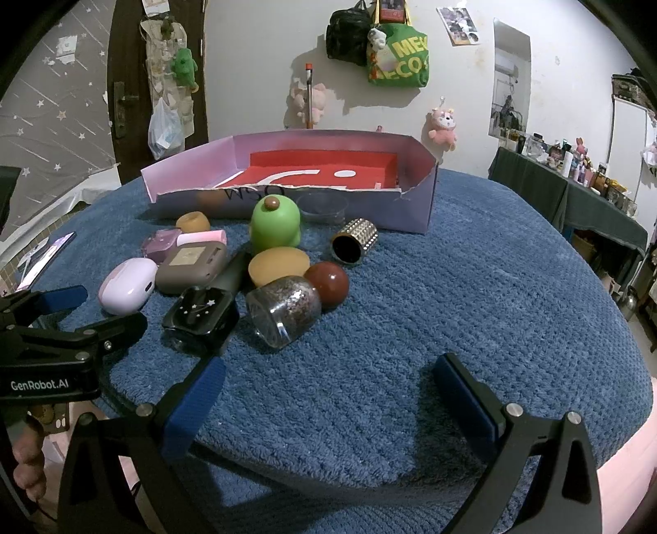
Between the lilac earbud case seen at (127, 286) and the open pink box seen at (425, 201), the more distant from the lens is the open pink box.
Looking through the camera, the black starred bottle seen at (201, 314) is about 10.4 cm away.
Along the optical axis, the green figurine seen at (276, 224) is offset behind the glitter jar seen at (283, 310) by 4.2 cm.
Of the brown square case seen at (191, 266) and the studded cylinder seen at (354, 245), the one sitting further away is the studded cylinder.
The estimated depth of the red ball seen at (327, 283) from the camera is 11.9 cm.
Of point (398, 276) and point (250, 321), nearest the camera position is point (250, 321).
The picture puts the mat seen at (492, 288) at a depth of 14.4 cm.
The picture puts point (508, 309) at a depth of 12.9 cm.
